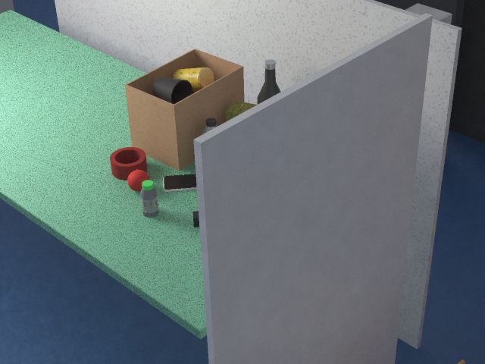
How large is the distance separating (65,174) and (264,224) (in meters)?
0.85

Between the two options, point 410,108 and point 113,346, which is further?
point 113,346

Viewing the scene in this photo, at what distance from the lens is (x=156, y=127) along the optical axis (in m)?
2.46

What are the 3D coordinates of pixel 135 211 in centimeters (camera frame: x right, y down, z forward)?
(-29.4, 8.2, 232.8)

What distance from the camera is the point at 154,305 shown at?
6.733 feet

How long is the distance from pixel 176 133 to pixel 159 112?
3.11 inches

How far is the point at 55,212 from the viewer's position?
7.660ft

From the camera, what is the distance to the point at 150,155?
100.38 inches

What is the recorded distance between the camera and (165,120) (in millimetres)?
2419

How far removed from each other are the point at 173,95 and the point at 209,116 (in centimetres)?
13.1

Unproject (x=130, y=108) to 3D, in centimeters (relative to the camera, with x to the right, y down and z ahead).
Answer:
(-33.0, -21.8, 250.4)

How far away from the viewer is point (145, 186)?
2.26 metres

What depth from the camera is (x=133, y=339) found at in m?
3.04

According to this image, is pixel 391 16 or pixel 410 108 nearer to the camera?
pixel 410 108

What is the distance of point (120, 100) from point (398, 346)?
128.8 centimetres

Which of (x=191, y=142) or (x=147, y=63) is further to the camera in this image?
(x=147, y=63)

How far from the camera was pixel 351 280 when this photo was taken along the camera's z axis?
2.29 metres
